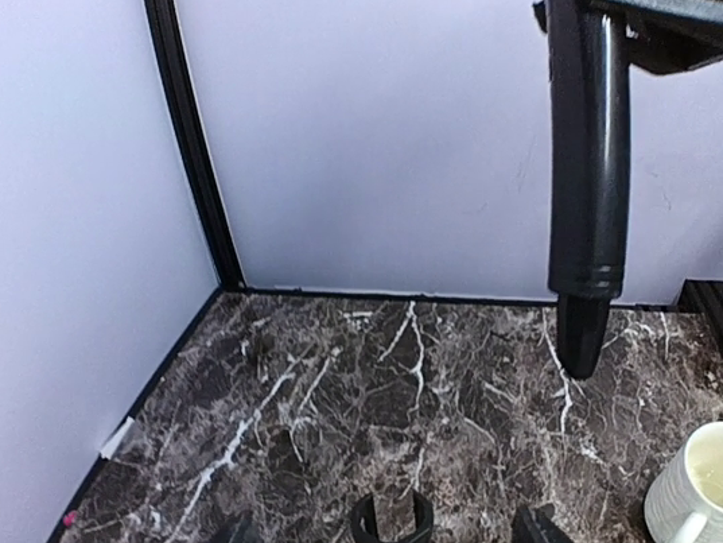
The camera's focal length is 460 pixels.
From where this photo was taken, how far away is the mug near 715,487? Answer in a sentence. Looking through the camera, the mug near 715,487 is about 30.2 cm away.
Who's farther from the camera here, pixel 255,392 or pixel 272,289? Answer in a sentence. From the camera's viewpoint, the farther of pixel 255,392 and pixel 272,289 is pixel 272,289.
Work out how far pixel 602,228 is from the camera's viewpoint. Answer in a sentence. Along the camera's viewing axis, pixel 602,228 is 15.5 cm out.
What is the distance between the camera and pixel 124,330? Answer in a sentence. The depth of pixel 124,330 is 52.9 cm.
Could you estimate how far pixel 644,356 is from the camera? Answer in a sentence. Measured from the camera, pixel 644,356 is 47.0 cm away.
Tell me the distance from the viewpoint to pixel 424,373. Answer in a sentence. Judging by eye, pixel 424,373 is 50.6 cm from the camera.
